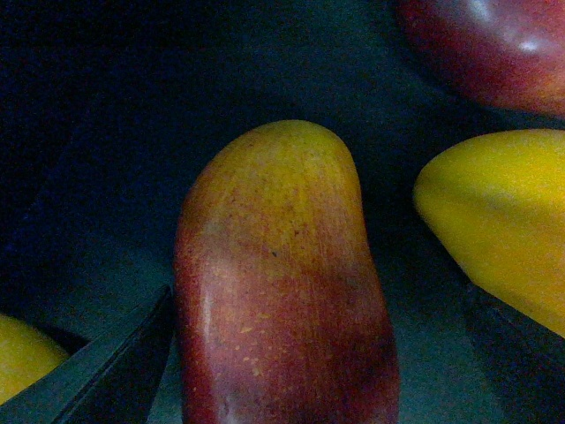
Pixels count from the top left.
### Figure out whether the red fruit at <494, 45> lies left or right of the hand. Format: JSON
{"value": "right"}

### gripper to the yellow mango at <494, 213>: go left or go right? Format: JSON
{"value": "right"}

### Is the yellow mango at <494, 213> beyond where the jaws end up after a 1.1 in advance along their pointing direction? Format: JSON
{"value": false}

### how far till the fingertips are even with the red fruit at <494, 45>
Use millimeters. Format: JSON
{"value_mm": 47}

